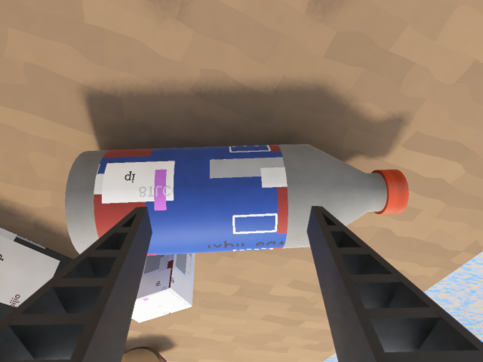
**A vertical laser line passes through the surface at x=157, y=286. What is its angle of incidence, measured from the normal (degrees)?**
90

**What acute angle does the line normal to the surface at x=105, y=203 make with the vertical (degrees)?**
43

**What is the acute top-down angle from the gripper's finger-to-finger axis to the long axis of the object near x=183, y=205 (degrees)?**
1

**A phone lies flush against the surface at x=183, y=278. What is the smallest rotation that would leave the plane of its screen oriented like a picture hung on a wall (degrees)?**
0

